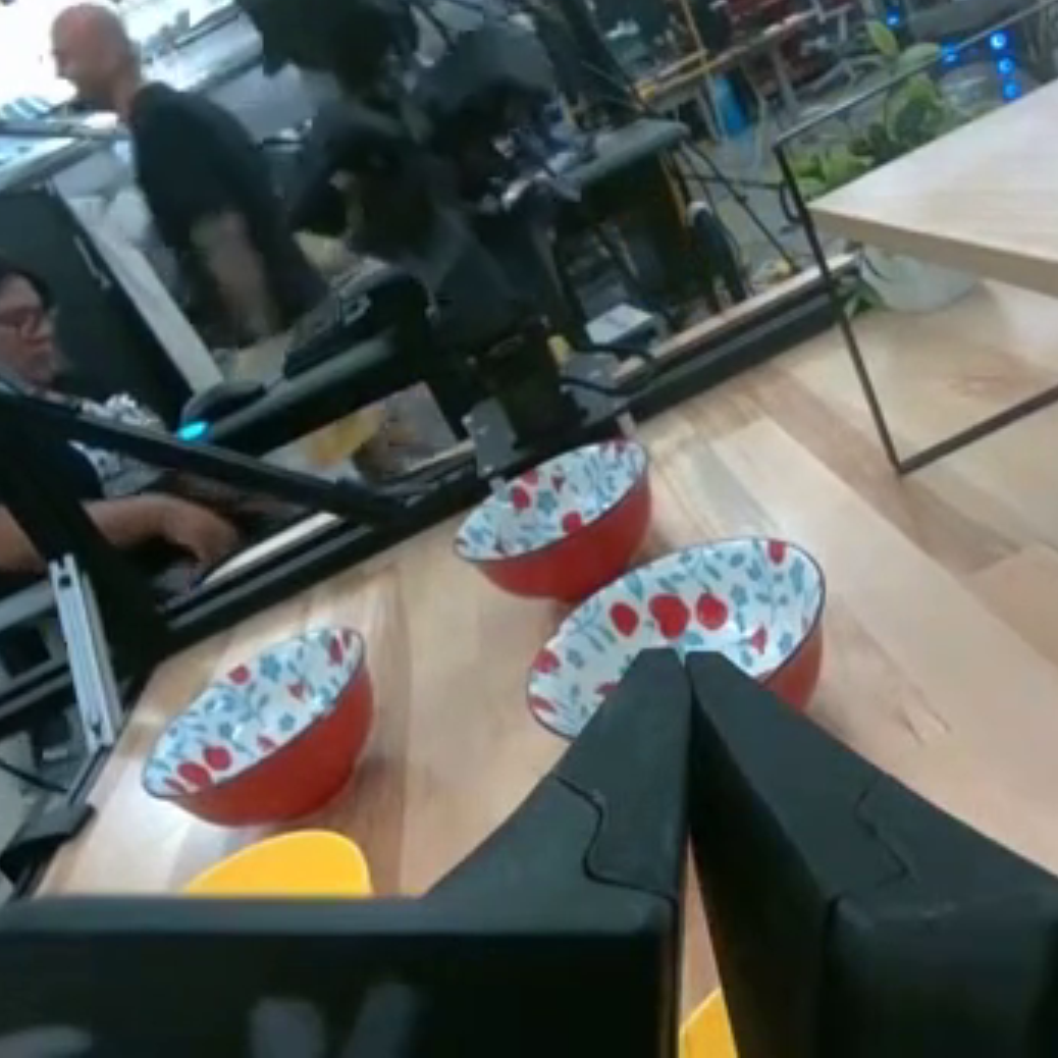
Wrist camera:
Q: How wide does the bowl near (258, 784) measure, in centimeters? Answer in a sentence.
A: The width across the bowl near (258, 784) works out to 10.8 cm.
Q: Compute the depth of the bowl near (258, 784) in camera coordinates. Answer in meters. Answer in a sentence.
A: From where the picture was taken, the bowl near (258, 784) is about 0.439 m away.
